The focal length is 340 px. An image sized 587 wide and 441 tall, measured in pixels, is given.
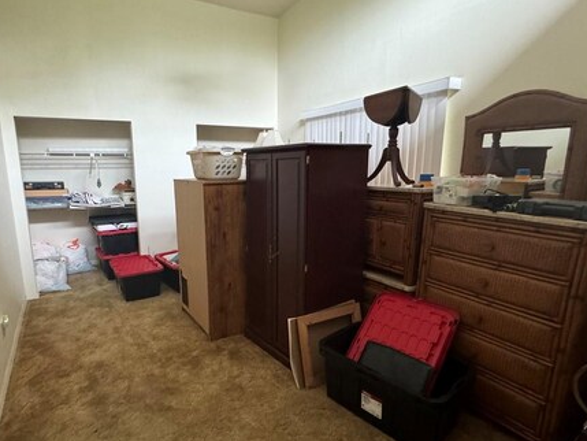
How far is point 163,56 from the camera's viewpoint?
3.86m

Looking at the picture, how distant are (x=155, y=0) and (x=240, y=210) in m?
2.83

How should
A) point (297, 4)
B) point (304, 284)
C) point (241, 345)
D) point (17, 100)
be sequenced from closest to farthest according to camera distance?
1. point (304, 284)
2. point (241, 345)
3. point (17, 100)
4. point (297, 4)

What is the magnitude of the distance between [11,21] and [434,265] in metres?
4.13

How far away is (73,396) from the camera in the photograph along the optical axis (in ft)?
6.12

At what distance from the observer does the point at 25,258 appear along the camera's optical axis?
3.20 m

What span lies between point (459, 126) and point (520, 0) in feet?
2.58

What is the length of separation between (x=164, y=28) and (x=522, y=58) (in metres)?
3.41

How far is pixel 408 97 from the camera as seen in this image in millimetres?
2408

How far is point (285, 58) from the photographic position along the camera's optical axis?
4.58 metres

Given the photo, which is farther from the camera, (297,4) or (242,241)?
(297,4)

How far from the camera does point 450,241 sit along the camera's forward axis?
1977mm

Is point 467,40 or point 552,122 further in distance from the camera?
point 467,40

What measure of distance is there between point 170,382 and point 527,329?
6.42 feet

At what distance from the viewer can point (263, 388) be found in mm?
2062

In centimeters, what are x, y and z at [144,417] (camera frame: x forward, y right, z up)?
(176, -83, -109)

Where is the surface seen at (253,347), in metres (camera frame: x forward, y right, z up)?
(2.54, -0.32, -0.96)

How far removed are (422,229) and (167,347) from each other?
1958 mm

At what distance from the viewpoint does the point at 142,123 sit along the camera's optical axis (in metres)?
3.80

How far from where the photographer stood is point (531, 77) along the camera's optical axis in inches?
94.3

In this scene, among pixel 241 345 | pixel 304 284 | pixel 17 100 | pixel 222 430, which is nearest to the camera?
pixel 222 430

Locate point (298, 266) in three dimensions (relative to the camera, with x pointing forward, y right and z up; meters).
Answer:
(2.14, 0.01, -0.29)

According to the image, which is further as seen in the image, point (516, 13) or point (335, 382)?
point (516, 13)
